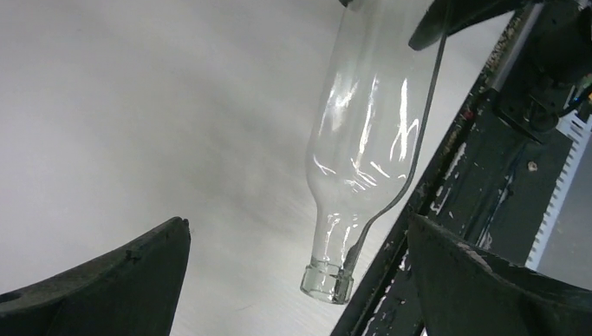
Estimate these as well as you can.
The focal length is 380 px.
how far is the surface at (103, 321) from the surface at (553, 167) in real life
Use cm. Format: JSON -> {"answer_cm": 45.0}
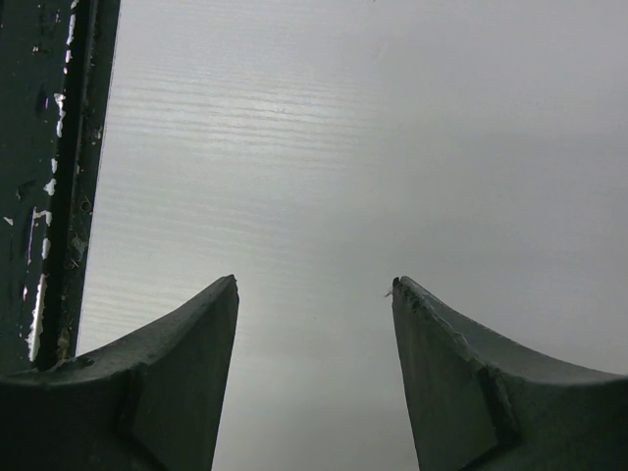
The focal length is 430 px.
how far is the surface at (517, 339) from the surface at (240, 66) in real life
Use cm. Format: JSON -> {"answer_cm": 22.2}
